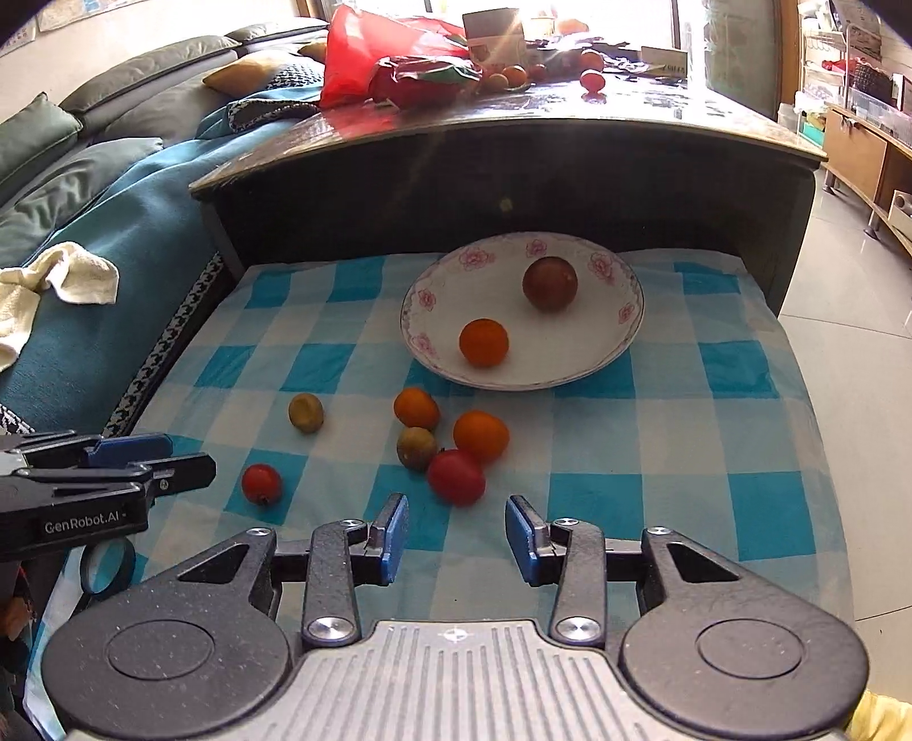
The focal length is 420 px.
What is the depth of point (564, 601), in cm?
6.5
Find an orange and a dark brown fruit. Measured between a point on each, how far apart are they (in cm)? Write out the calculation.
Orange: pixel (483, 341), depth: about 28.4 cm
Dark brown fruit: pixel (550, 283), depth: about 30.1 cm
Difference across the image: about 7.0 cm
Depth difference = 30.1 - 28.4 = 1.7 cm
Straight-line distance = sqrt(difference across the image^2 + depth difference^2) = sqrt(7.0^2 + 1.7^2) = 7.2 cm
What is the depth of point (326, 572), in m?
0.07
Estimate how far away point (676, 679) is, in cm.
4.1
